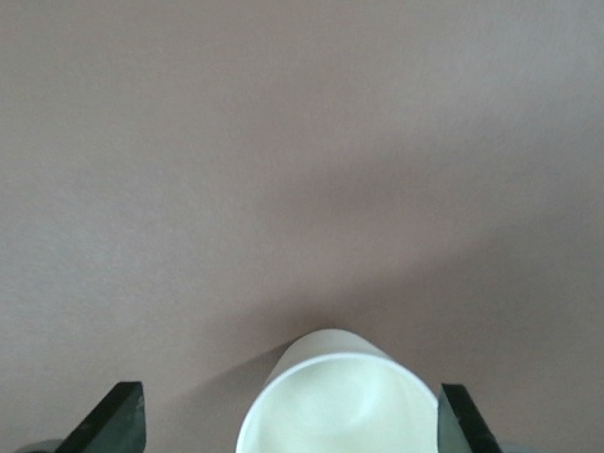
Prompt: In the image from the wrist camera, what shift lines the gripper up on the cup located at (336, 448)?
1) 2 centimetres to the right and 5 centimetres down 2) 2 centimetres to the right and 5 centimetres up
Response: 1

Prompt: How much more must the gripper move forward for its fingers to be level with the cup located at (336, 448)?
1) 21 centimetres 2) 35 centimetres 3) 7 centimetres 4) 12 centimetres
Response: 3

